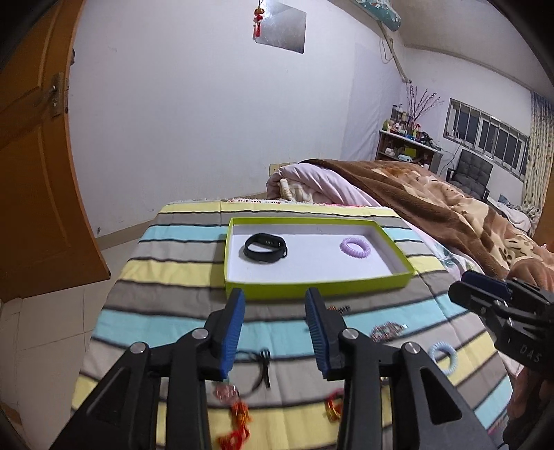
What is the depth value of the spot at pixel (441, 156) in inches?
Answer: 69.9 inches
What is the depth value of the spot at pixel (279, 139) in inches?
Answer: 55.0 inches
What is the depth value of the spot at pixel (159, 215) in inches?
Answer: 15.9 inches
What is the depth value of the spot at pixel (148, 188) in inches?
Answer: 41.7 inches
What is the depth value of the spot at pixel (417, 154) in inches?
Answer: 74.9 inches
